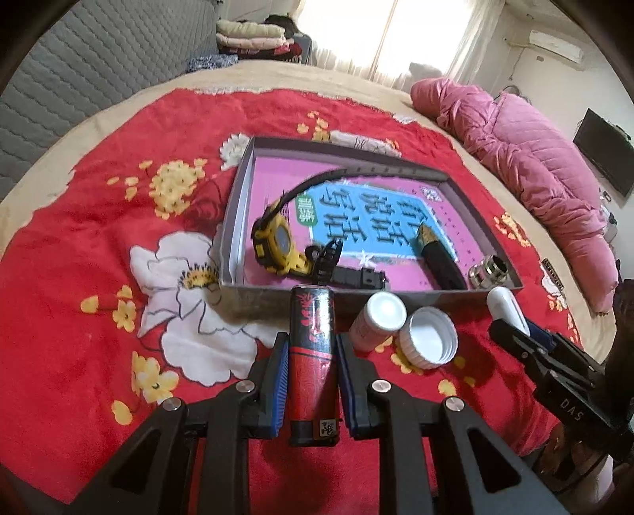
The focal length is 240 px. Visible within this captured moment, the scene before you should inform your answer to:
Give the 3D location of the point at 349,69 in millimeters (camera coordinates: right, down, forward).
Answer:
(382, -2279, 1923)

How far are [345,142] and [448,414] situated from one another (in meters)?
0.401

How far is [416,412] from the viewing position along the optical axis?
62 millimetres

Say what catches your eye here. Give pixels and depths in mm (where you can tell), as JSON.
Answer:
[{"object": "small white bottle", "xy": [378, 319], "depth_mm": 140}, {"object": "grey box", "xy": [234, 221], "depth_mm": 186}, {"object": "grey quilted headboard", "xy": [99, 59]}, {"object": "pink book", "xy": [377, 214], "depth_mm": 256}, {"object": "red flowered blanket", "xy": [99, 277]}, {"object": "metal fitting", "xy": [489, 271], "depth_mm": 206}]

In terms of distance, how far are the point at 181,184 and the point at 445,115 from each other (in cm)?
100.1

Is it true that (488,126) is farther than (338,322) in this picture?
Yes

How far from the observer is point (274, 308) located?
15.7cm

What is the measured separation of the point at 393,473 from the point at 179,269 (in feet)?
0.578

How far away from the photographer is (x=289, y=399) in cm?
9.3

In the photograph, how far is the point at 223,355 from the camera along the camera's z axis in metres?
0.133

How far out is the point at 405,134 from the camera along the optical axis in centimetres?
51.6

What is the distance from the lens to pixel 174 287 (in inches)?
5.60

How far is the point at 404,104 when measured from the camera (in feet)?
2.978

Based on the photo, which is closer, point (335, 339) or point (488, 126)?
point (335, 339)

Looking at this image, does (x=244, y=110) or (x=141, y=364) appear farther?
(x=244, y=110)

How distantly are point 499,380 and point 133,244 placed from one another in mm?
353

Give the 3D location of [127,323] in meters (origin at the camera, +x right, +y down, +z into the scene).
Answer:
(-0.132, 0.033, 0.132)

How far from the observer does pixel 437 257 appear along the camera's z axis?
0.213 metres
